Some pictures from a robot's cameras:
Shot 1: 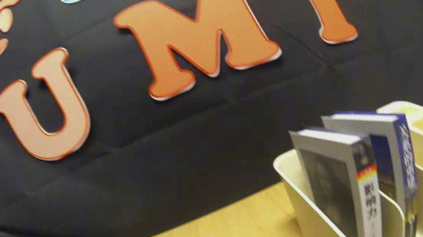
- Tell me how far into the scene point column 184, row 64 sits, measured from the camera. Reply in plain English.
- I'd estimate 0.635 meters.
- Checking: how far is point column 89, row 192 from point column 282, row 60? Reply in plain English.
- Somewhere around 0.710 meters.
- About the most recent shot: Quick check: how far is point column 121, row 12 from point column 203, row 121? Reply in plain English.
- Straight line: 0.416 meters.
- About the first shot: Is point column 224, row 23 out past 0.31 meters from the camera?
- Yes
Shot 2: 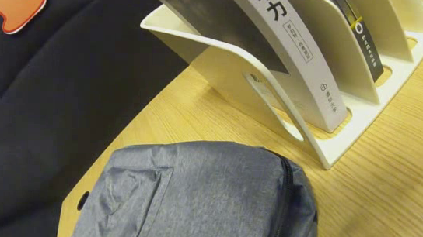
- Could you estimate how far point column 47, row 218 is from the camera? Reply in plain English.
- About 0.621 meters from the camera.
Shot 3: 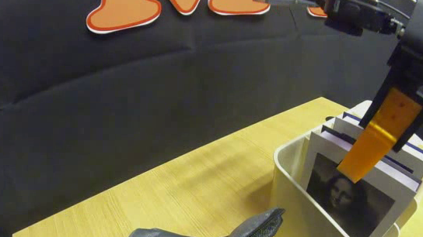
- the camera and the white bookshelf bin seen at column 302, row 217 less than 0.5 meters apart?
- Yes
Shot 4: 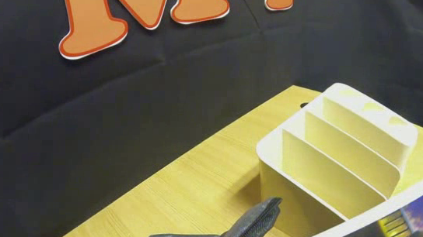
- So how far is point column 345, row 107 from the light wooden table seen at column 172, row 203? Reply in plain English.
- 0.469 meters or so.
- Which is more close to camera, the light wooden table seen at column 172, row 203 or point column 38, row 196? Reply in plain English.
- point column 38, row 196
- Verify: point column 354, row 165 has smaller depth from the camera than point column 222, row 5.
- Yes
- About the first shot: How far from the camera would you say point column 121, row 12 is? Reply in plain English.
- Close to 0.592 meters.
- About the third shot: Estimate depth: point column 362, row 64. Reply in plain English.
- It's roughly 0.921 meters from the lens.
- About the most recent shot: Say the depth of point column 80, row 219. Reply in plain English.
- 0.496 meters.
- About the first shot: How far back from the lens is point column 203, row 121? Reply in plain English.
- Roughly 0.666 meters from the viewpoint.
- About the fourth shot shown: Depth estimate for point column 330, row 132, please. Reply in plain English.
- Maybe 0.455 meters.
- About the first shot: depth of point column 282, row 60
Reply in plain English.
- Estimated at 0.682 meters.
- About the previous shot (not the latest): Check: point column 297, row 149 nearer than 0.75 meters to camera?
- Yes
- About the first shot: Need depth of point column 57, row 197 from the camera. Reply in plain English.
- Point column 57, row 197 sits about 0.625 meters away.
